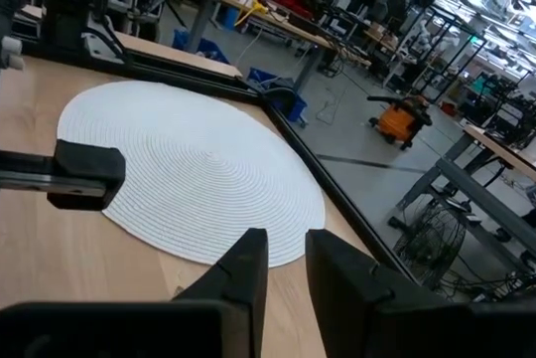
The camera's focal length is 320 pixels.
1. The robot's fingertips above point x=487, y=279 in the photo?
yes
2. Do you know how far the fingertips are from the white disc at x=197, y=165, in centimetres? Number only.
32.4
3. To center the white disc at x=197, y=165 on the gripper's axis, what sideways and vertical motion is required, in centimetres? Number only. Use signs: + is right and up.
(-8.7, -7.4)
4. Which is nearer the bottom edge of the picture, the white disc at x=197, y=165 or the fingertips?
the fingertips
